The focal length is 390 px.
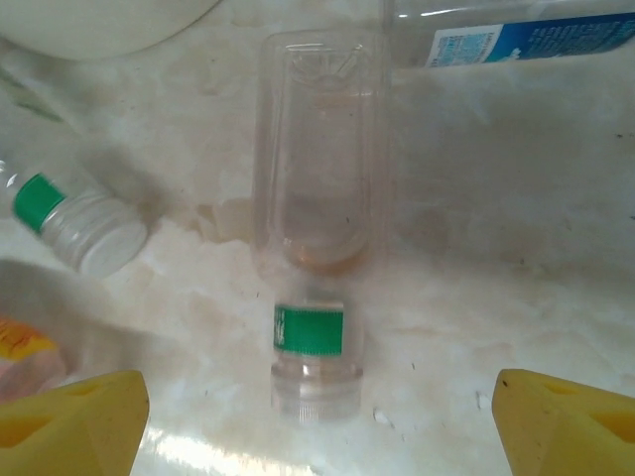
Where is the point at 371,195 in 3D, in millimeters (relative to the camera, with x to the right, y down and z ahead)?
(28, -25, 207)

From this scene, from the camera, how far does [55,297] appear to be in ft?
0.726

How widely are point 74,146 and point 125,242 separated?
0.082 metres

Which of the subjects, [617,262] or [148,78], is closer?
[617,262]

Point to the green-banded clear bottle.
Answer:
(316, 248)

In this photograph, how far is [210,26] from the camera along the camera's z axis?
22.7cm

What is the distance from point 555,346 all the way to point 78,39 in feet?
0.961

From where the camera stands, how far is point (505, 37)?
0.170 meters

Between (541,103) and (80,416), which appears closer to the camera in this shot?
(80,416)

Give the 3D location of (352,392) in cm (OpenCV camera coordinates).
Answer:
(1.5, 6.3, 16.3)

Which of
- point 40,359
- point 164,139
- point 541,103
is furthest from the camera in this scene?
point 164,139

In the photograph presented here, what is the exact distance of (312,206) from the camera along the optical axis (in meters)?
0.210

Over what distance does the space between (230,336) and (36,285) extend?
0.395 ft

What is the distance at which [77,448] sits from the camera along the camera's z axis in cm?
6.8

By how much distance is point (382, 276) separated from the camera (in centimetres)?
20.2

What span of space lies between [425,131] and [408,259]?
0.226 feet

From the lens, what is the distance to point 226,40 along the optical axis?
22.5 cm

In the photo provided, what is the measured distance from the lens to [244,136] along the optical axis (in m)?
0.218
